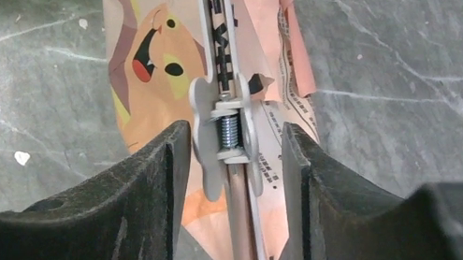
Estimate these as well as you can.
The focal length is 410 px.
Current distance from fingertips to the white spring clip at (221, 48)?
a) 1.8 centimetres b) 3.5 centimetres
b
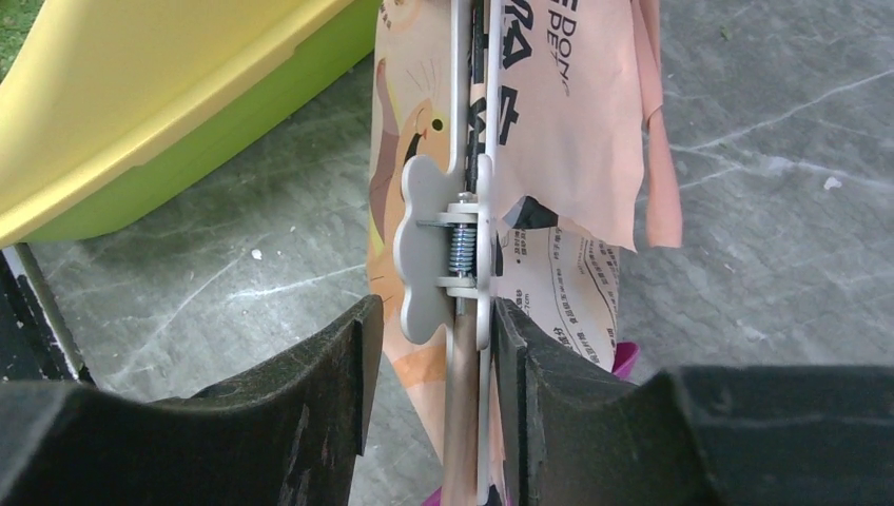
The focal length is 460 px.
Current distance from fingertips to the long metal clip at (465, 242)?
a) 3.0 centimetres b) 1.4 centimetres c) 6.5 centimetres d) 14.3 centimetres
a
